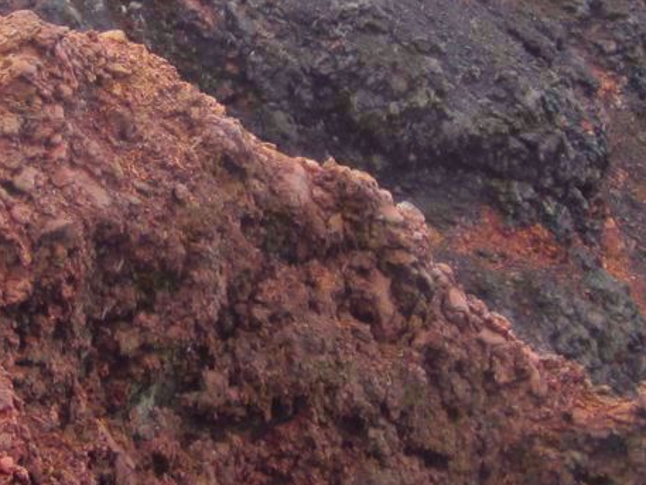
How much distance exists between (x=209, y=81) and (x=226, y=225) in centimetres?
580

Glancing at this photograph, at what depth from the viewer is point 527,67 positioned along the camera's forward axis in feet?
50.1

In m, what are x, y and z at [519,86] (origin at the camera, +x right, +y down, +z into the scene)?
(1.84, -1.50, 14.75)

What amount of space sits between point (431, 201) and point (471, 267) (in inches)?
33.9

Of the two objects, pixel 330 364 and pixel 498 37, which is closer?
pixel 330 364

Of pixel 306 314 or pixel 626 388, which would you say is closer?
pixel 306 314

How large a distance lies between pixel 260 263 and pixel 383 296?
33.4 inches

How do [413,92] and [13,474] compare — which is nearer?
[13,474]

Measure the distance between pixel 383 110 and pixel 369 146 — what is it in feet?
1.13

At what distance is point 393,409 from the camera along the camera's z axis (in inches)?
312

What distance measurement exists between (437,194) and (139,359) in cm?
757

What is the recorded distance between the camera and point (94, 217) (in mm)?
6543

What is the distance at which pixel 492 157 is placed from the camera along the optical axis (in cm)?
1430

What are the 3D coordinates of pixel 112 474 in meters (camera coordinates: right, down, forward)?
(-0.88, 0.96, 6.26)

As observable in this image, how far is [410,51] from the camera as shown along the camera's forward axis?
46.7 ft

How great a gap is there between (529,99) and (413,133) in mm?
1390

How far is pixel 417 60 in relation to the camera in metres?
14.2

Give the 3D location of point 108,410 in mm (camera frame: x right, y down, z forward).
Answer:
(-947, 735, 6600)

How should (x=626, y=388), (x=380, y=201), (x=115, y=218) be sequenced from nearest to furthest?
(x=115, y=218) → (x=380, y=201) → (x=626, y=388)

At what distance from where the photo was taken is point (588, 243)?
1507 cm

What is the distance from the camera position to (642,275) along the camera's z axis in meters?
15.6

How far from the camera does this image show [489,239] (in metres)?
14.1

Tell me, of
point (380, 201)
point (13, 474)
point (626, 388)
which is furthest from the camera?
point (626, 388)
